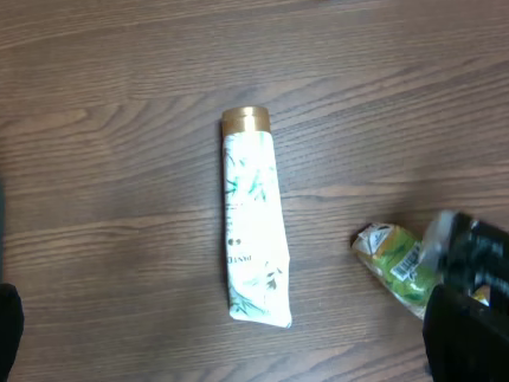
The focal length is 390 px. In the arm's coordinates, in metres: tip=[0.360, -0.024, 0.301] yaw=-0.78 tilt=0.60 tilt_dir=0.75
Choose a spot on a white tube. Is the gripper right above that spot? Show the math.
White tube: at (255, 228)
Spot straight below the gripper: (204, 245)
Gap right in the image ~ 0.045 m
Gap up in the image ~ 0.018 m
Image right, in the arm's axes = (cos(yaw), sin(yaw)) = (cos(-0.78), sin(-0.78)) = (0.711, -0.703)
Image up, in the arm's axes = (-sin(yaw), cos(yaw)) = (0.703, 0.711)
Move = gap right * image right + gap up * image up = 0.045 * (0.711, -0.703) + 0.018 * (0.703, 0.711) = (0.045, -0.019) m
New position = tip + move = (0.360, -0.024) + (0.045, -0.019) = (0.405, -0.043) m
Length of the move = sqrt(0.045**2 + (-0.019)**2) = 0.049 m
Lined up (within 0.02 m)? 0.049 >= 0.02, so no
